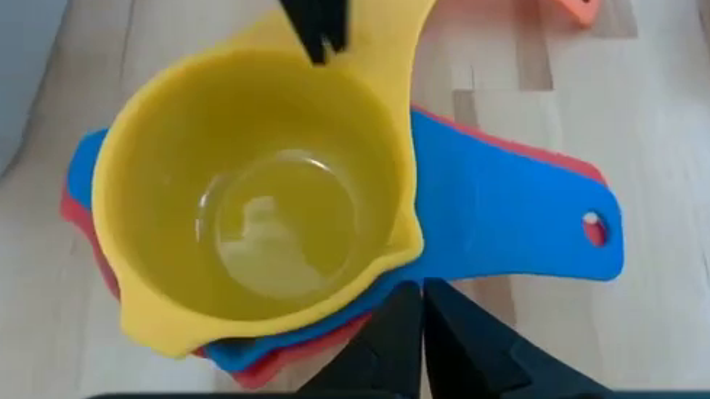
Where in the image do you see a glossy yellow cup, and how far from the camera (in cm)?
[256,221], 14.6 cm

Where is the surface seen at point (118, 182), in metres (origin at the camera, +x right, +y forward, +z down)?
(-0.058, 0.117, -0.004)

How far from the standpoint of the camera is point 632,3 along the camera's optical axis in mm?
213

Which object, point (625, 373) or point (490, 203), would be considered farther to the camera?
point (625, 373)

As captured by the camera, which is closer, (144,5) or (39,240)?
(39,240)

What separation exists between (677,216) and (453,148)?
0.115 m

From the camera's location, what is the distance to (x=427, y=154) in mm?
125

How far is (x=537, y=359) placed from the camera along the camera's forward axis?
65mm

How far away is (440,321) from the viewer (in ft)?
0.272

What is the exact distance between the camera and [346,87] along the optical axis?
125 mm

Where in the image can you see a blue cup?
[517,221]

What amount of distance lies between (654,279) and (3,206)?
242mm

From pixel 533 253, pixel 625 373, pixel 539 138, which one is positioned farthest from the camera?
pixel 539 138

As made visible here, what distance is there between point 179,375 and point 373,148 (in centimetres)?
10.0

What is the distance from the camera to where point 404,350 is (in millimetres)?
69

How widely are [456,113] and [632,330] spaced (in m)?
0.105

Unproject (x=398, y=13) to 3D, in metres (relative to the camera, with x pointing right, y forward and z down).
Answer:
(0.012, 0.130, -0.051)

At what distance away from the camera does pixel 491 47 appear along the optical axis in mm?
203

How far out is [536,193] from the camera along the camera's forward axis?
12.9 centimetres
